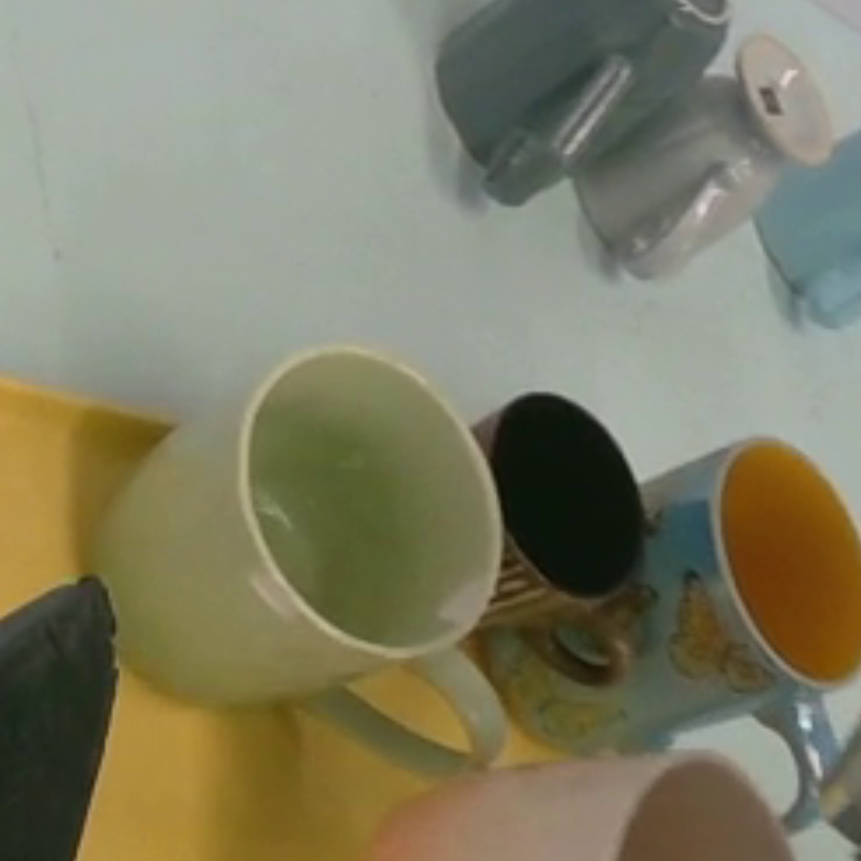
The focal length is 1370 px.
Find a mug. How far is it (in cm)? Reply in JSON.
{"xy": [306, 540], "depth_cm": 43.6}
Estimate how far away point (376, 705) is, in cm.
44.7
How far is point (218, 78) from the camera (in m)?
0.500
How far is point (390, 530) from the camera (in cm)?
41.1
